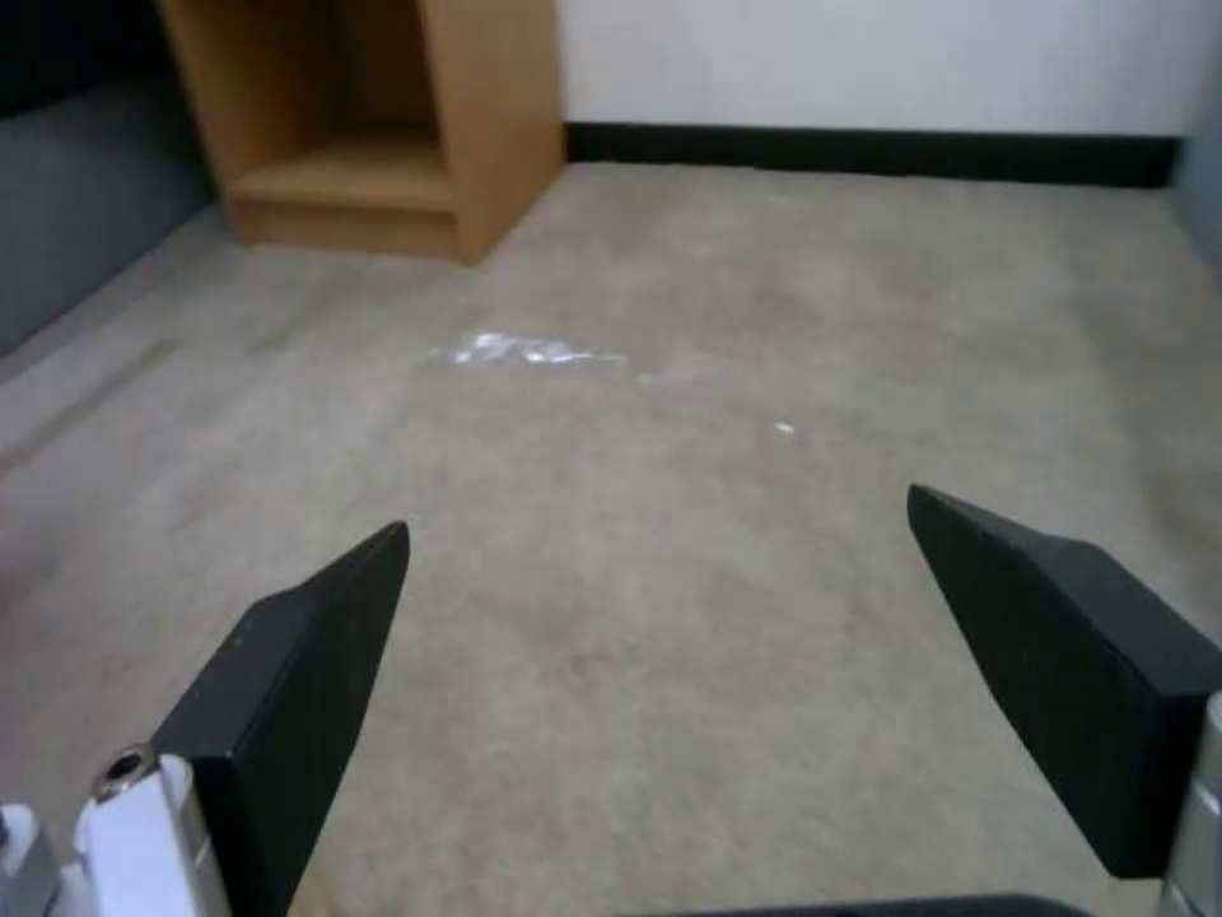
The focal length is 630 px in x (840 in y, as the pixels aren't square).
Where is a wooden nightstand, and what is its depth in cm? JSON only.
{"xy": [382, 127], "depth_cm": 101.2}
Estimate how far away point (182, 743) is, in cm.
7.4
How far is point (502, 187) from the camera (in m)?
0.835
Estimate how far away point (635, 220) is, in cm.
84.9
